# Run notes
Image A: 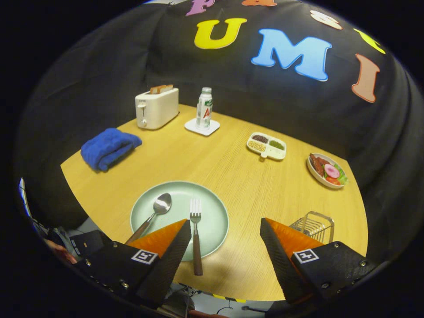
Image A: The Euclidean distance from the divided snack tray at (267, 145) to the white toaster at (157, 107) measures 0.482 meters.
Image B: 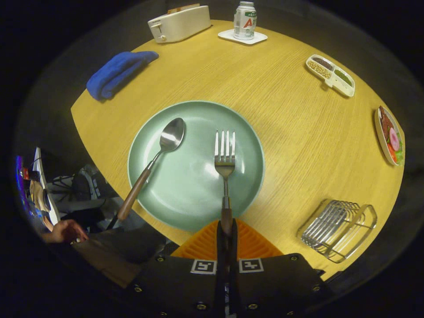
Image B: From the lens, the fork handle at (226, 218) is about 0.121 meters away.
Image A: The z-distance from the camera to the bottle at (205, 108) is 0.558 meters.
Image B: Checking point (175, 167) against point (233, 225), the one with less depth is point (233, 225).
